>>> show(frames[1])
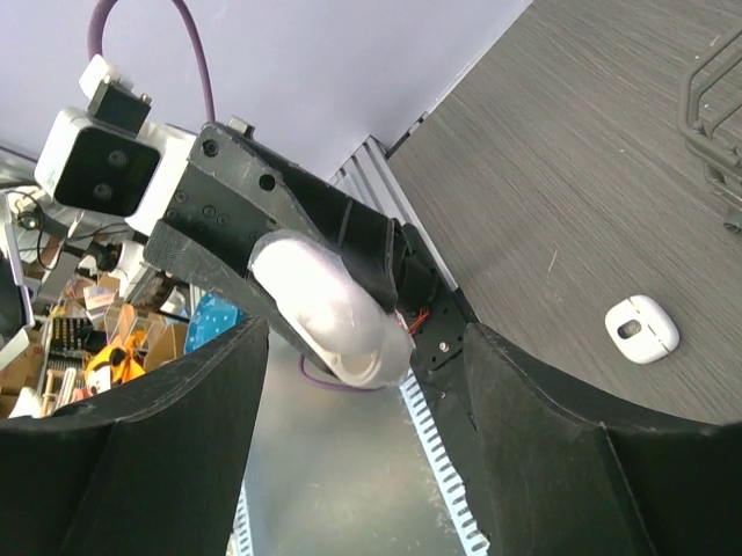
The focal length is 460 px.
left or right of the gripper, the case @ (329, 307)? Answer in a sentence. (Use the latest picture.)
With respect to the fingers, the case @ (329, 307) is located on the left.
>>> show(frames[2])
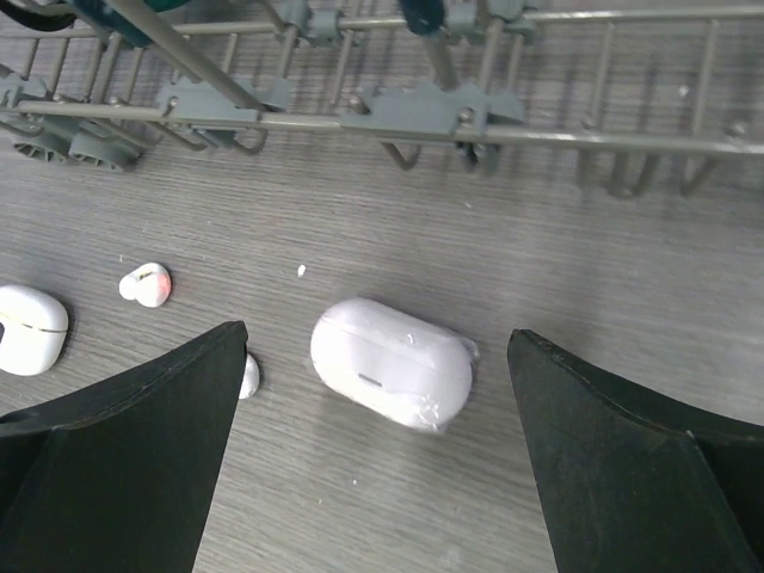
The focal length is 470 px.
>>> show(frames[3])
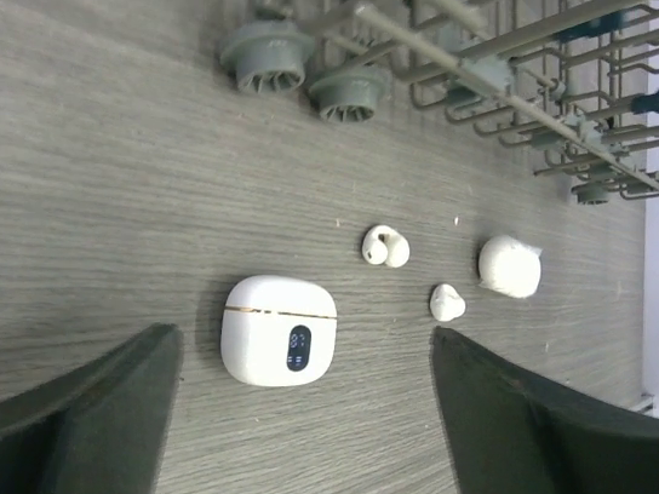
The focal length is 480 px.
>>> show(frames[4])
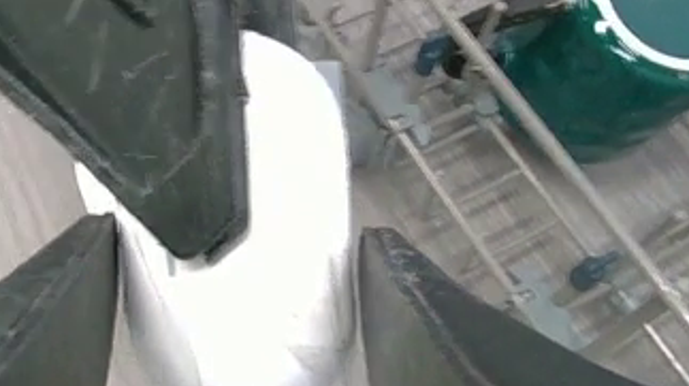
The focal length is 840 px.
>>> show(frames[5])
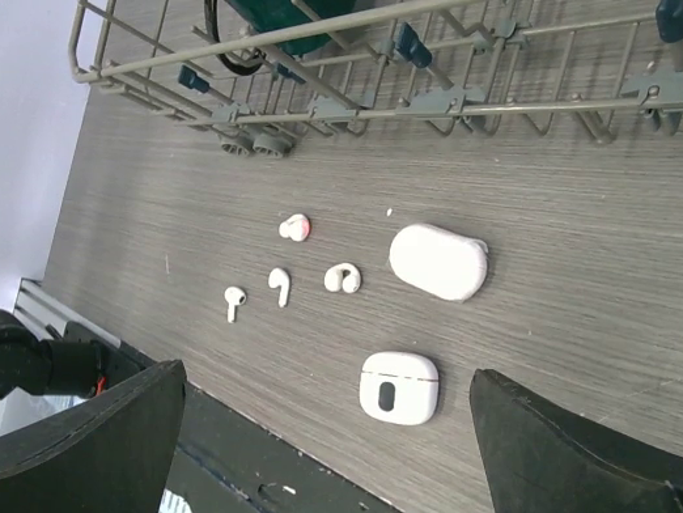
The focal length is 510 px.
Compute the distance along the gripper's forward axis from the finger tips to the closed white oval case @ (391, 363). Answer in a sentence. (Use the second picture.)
The approach-axis offset between the TCP and the closed white oval case @ (391, 363) is 0.007 meters.
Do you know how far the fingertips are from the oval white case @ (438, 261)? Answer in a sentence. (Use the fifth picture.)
From the end effector fingertips to the oval white case @ (438, 261) it is 0.179 meters.
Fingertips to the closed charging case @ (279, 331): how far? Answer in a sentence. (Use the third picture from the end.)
The gap from the gripper tips to the closed charging case @ (279, 331) is around 0.036 meters.
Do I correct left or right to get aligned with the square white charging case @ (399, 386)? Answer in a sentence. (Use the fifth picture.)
To grasp the square white charging case @ (399, 386), the jaws have to slide right.
